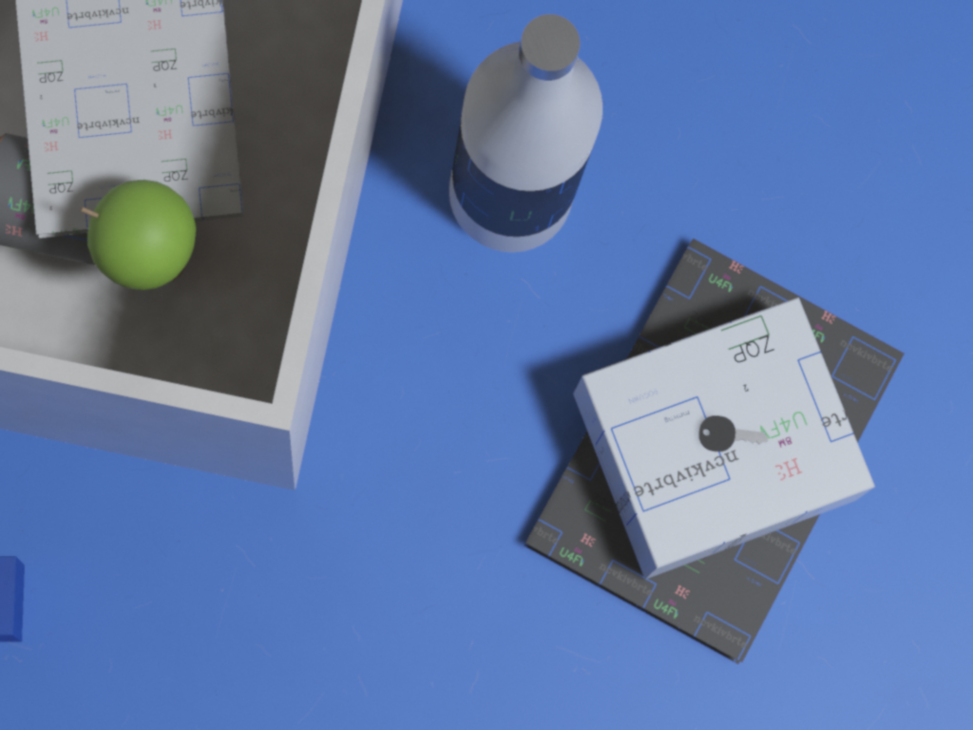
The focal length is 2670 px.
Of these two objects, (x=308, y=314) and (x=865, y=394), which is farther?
(x=865, y=394)

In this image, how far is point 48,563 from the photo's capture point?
5.201ft

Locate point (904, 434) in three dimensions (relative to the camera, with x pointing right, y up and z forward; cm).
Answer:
(25.5, -4.3, 163.0)

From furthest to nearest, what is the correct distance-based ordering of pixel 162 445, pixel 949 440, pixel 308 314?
1. pixel 949 440
2. pixel 162 445
3. pixel 308 314

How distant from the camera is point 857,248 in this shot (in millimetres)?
1650

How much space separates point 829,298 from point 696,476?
0.567ft

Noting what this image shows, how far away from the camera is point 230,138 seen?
5.102ft

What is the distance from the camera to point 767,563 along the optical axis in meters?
1.594

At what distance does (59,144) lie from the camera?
1.552 metres

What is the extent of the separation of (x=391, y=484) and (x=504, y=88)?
0.296 metres

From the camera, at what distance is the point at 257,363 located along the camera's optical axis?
1612mm

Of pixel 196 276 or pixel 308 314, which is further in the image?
pixel 196 276

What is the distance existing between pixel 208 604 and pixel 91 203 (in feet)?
0.809

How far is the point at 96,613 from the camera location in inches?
62.26

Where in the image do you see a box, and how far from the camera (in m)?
(741, 482), 1.541 m

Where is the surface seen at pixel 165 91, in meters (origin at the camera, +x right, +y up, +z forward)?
(-0.187, 0.159, 1.559)

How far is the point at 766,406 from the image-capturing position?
1.550m

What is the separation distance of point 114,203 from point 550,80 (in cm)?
28.1

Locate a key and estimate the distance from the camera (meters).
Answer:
(725, 434), 1.543 meters
